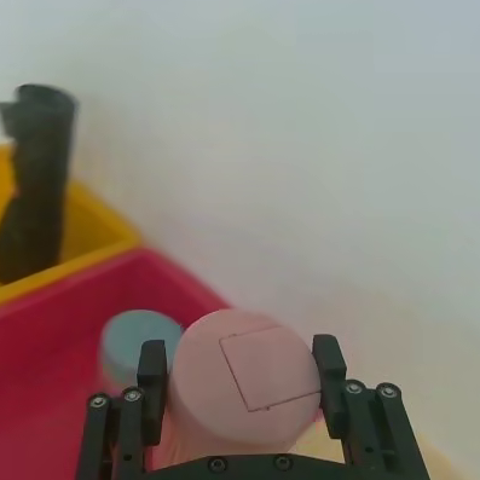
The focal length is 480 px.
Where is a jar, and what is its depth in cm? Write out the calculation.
Position in the image: (237, 394)
Edge pixels: (168, 391), (317, 372)
Size in pixels = √((317 − 168)² + (391 − 372)²) = 150 px
Actual size ≈ 5.1 cm
Depth = focal length × actual size / size in pixels = 480 × 5.1 / 150 = 16.3 cm
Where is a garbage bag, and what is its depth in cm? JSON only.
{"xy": [32, 183], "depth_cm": 33.6}
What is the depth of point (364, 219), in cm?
26.7
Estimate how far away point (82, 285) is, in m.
0.328
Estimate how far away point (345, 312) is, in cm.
29.7
